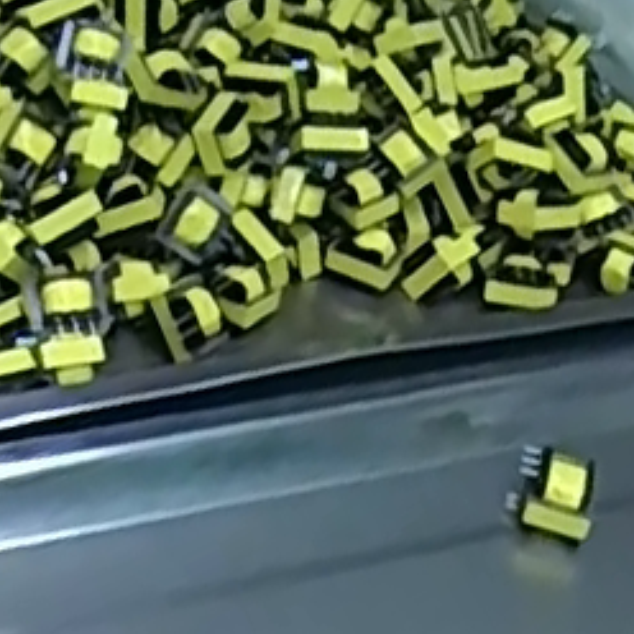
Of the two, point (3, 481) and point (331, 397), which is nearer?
point (3, 481)

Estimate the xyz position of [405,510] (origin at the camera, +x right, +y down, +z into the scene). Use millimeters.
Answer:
(26, 57, 430)

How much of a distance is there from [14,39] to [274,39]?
0.096m

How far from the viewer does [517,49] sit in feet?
1.944

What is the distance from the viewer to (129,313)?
18.54 inches

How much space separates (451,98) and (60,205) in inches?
6.18

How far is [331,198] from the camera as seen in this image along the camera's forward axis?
1.637ft

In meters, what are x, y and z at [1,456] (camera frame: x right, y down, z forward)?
(-0.089, 0.039, 0.404)

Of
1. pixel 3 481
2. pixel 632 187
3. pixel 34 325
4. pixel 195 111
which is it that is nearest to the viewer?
pixel 3 481

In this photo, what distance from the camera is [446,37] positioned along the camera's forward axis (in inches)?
21.52

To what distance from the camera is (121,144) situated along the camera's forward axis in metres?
0.471

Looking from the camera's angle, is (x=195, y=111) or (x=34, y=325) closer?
(x=34, y=325)

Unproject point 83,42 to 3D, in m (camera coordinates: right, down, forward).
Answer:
(-0.080, -0.094, 0.483)

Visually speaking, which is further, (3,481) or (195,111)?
(195,111)

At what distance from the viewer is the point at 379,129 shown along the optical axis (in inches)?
20.84

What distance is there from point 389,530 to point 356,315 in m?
0.111

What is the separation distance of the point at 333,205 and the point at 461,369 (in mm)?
81

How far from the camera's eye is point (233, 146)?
48.8cm

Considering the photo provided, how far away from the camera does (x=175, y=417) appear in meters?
0.423

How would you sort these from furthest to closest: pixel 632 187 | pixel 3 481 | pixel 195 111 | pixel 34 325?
pixel 632 187 > pixel 195 111 > pixel 34 325 > pixel 3 481

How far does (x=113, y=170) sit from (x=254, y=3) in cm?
9.8

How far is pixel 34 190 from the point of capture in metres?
0.469

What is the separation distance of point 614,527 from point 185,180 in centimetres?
18.1
